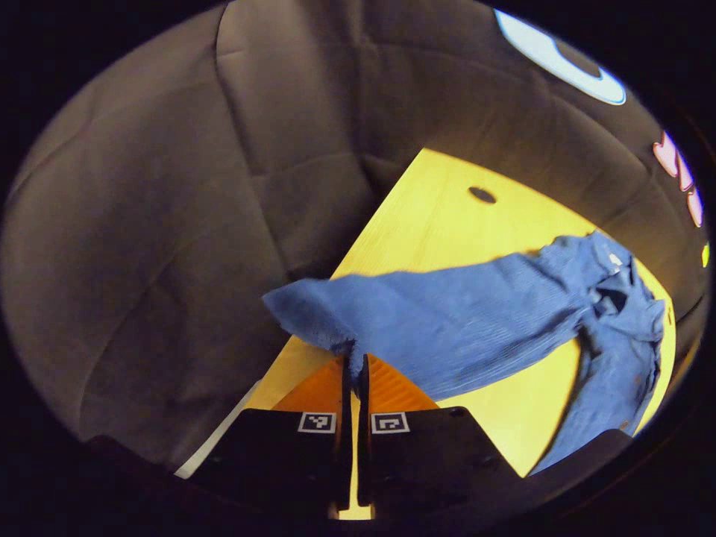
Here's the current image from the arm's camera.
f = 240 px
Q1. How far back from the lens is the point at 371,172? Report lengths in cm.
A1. 49.2cm

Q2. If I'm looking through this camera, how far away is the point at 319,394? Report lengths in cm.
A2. 9.0cm

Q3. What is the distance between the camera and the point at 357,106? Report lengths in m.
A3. 0.341m

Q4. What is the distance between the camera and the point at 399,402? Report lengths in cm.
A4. 8.4cm

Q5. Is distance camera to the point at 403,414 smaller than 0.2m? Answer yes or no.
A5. yes

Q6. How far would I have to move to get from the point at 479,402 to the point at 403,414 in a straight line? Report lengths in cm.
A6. 14.3cm

